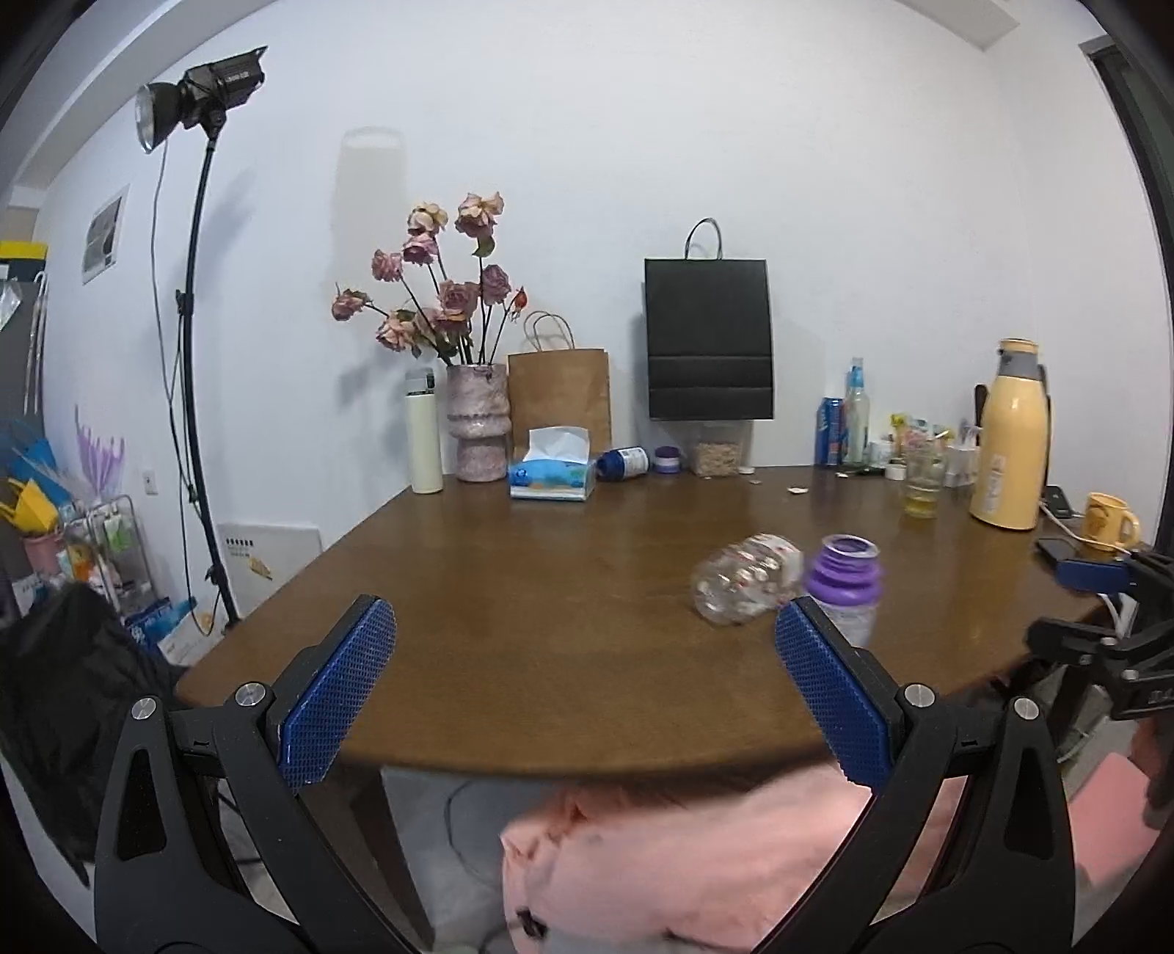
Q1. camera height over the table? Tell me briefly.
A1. The camera is at 8.9 in.

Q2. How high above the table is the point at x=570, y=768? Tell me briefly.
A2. It's 0.0 in up.

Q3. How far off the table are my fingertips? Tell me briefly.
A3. The tips are 6.4 in up.

